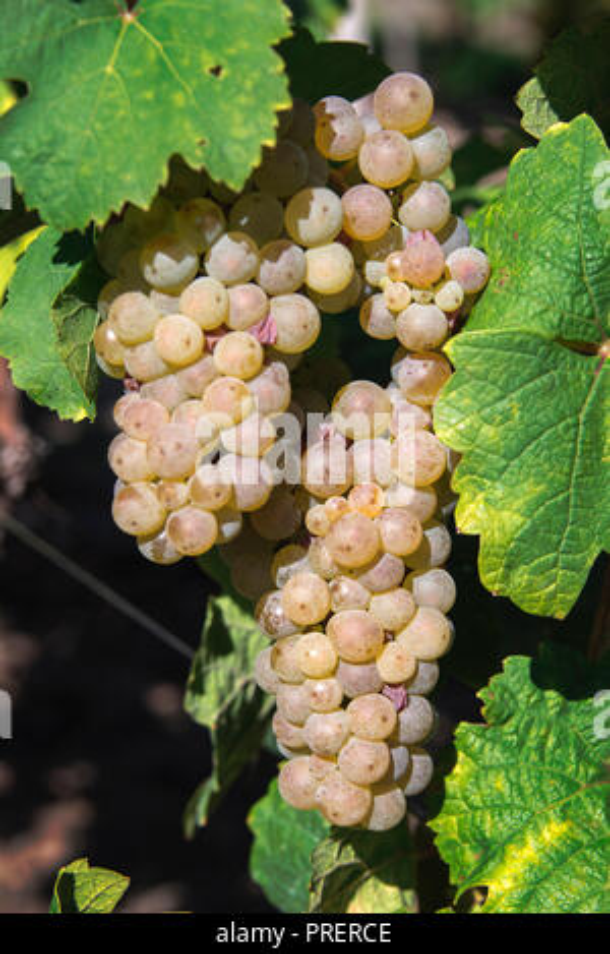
Measured from the camera, the closer of the single grape seen at (x=403, y=102) and the green grape leaf seen at (x=226, y=700) is the single grape.
In the depth comparison of the surface at (x=19, y=495) and the grape bunch seen at (x=344, y=446), the closer one is the grape bunch seen at (x=344, y=446).
Comparing how far the surface at (x=100, y=45) and the surface at (x=208, y=664) are from the camera, the farther is the surface at (x=208, y=664).
